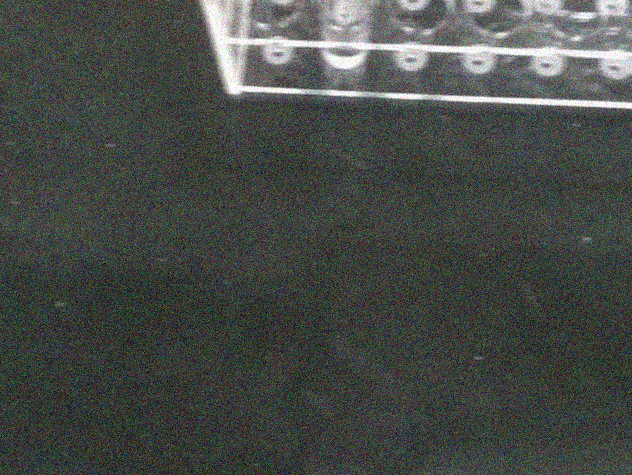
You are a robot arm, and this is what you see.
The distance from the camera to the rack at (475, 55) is 27.1 centimetres.
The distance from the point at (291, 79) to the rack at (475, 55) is 6.6 centimetres.
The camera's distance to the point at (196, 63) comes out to 27.4 centimetres.
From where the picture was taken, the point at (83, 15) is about 28.0 centimetres away.
